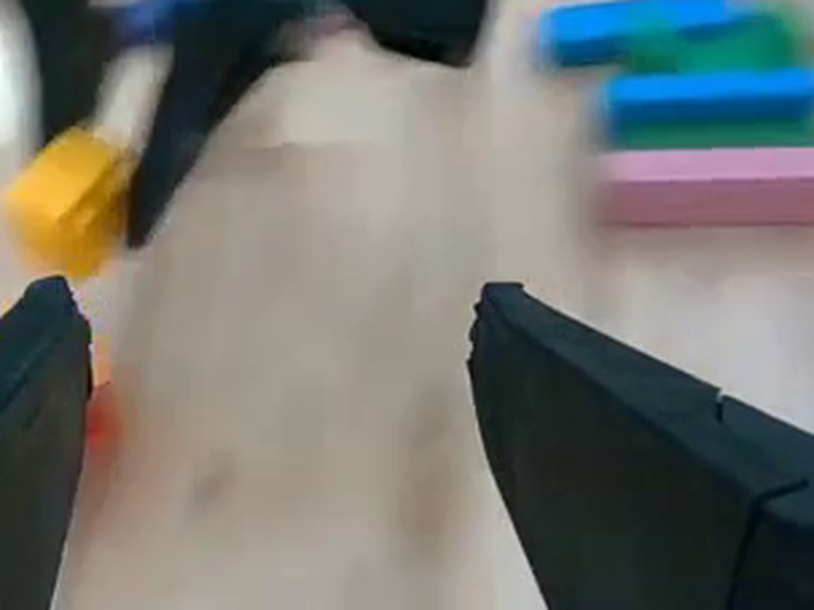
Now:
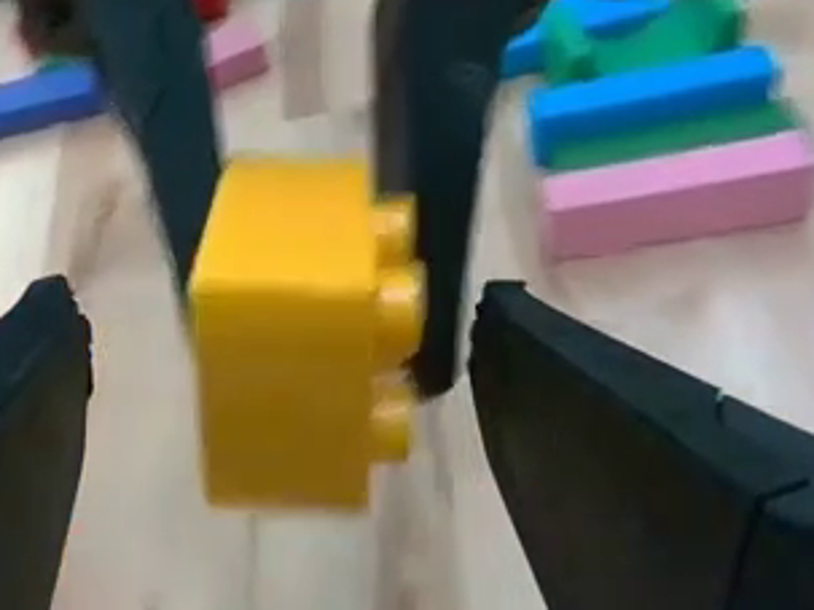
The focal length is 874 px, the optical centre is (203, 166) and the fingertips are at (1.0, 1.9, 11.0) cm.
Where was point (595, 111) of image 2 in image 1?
[663, 101]
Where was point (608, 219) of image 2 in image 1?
[660, 196]
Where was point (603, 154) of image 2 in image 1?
[668, 139]
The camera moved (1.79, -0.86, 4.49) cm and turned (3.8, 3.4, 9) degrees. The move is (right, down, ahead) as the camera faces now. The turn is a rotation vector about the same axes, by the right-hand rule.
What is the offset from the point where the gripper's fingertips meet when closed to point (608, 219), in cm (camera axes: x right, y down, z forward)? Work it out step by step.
Match in image 1: (660, 196)
Lens distortion: small
With the camera's turn undone = (660, 196) rotated by (-3.8, -3.4, -9) degrees = (600, 186)
Parallax in y = 186 − 219 = -33 px
Pixels from centre = 186 − 166 = 20 px
Depth = (focal length × move down − pixels from centre × move ahead) / parallax = (874 × (-0.86) − 20 × 4.49) / (-33) = (-751.64 − 89.8) / (-33) = -841.44 / (-33) = 25.5 cm
Right of the camera = (x − centre x) × depth / focal length = (608 − 203) × 25.5 / 874 = 11.8 cm
Down from the camera = (y − centre y) × depth / focal length = (219 − 166) × 25.5 / 874 = 1.5 cm
Offset = (right, down, depth) − fingertips = (11.8, 1.5, 25.5) − (1.0, 1.9, 11.0) = (10.8, -0.4, 14.5) cm
Is that point where the fingertips would close? no
